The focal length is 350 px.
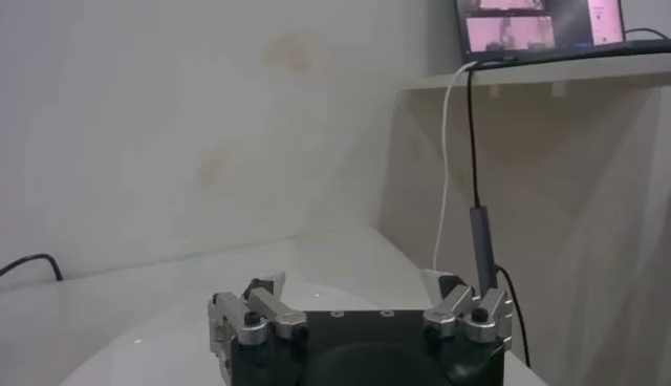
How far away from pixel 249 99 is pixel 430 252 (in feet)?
1.557

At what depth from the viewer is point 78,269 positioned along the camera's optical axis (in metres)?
0.546

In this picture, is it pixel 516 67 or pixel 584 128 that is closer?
pixel 516 67

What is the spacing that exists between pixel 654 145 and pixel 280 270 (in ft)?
3.162

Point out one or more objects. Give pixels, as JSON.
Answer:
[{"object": "hanging cable", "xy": [474, 224]}]

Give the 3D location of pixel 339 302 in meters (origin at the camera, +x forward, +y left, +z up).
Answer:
(0.417, -0.001, -0.124)

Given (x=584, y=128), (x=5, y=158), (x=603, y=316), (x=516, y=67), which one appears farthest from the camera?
(x=603, y=316)

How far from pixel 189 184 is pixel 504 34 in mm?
601

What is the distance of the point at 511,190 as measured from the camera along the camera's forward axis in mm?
756

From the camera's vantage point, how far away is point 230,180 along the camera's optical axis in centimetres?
58.7

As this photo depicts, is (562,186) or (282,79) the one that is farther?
(562,186)

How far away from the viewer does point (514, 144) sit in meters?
0.729

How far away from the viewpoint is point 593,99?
2.493 feet

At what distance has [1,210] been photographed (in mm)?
499

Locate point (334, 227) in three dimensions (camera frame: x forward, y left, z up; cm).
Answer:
(66.3, 0.6, -5.3)

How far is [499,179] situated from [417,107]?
0.250 meters

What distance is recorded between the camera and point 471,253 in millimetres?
765

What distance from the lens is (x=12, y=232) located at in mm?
509
